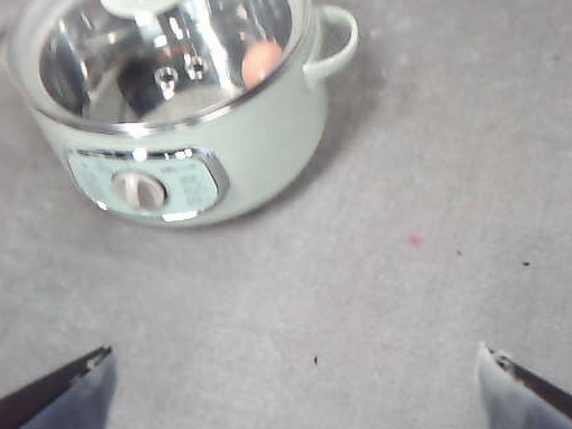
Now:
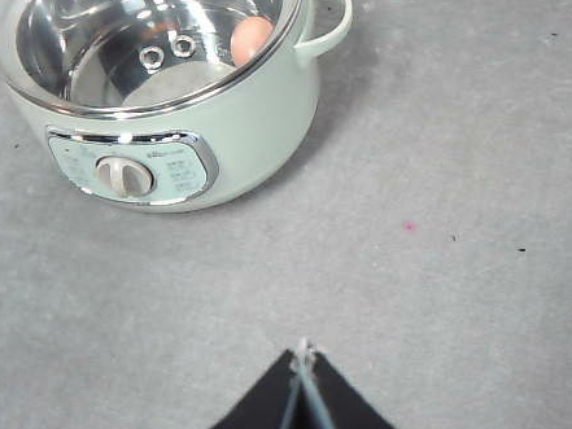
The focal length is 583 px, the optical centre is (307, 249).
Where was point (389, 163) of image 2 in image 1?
[395, 181]
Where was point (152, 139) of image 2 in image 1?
[165, 154]
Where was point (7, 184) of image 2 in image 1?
[26, 201]
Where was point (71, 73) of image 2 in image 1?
[90, 94]
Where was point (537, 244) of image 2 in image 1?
[541, 258]
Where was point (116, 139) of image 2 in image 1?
[131, 154]
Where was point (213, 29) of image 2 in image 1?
[225, 53]
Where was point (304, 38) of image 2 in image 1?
[312, 60]
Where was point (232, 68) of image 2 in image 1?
[243, 89]
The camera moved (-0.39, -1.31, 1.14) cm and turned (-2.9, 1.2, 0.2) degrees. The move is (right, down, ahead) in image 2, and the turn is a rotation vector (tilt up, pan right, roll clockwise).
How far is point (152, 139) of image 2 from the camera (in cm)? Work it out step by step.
In image 1: (165, 154)
Lens distortion: small
With the camera's turn undone = (165, 154) rotated by (2.9, -1.2, -0.2) degrees = (150, 123)
Parallax in y = 123 - 139 = -16 px
Pixels from centre = 123 - 249 = -126 px
Depth = (focal length * move down - pixels from centre * move ahead) / parallax = (583 * (-1.31) - (-126) * 1.14) / (-16) = (-763.73 - (-143.64)) / (-16) = -620.09 / (-16) = 38.8 cm
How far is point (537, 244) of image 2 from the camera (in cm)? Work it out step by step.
In image 1: (541, 258)
Lens distortion: small
With the camera's turn undone = (541, 258) rotated by (2.9, -1.2, -0.2) degrees = (527, 228)
Parallax in y = 228 - 244 = -16 px
Pixels from centre = 228 - 249 = -21 px
Depth = (focal length * move down - pixels from centre * move ahead) / parallax = (583 * (-1.31) - (-21) * 1.14) / (-16) = (-763.73 - (-23.94)) / (-16) = -739.79 / (-16) = 46.2 cm
